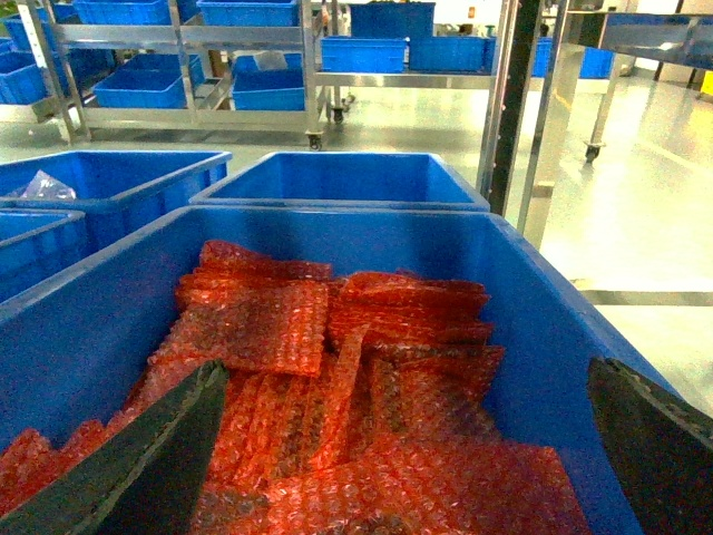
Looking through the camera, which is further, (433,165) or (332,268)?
(433,165)

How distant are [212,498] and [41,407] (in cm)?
12.6

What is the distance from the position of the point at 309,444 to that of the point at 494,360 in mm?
183

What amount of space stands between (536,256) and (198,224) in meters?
0.346

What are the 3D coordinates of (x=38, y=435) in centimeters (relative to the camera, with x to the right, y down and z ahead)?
(-18.1, 8.8, 24.8)

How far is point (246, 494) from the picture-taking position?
0.762 feet

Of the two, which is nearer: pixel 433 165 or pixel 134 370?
pixel 134 370

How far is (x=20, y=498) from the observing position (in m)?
0.208

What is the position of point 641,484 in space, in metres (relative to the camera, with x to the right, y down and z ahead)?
(0.053, 0.039, 0.085)

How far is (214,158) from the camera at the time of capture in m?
0.840

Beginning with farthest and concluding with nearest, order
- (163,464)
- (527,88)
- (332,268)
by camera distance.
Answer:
(527,88) → (332,268) → (163,464)

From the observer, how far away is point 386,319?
0.395 meters

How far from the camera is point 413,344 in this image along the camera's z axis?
38.9 centimetres

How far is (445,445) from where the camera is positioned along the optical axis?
0.819ft

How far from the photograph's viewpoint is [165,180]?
642 millimetres

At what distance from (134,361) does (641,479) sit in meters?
0.366

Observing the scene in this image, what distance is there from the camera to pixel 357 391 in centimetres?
34.3

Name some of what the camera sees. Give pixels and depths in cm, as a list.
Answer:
- red packets (335,389): 31.7 cm
- packet tote (524,289): 34.2 cm
